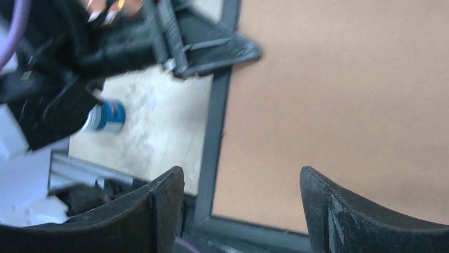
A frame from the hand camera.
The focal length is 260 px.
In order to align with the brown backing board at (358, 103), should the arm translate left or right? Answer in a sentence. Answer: In this image, the brown backing board at (358, 103) sits on the gripper's right.
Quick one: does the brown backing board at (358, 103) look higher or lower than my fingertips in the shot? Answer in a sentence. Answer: In the shot, the brown backing board at (358, 103) appears higher than the fingertips.
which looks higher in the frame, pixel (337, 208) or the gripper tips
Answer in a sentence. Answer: In the frame, the gripper tips appear higher than pixel (337, 208).
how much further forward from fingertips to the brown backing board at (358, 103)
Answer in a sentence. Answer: Only counting the approach direction, the brown backing board at (358, 103) is forward of the fingertip plane by 0.102 m.
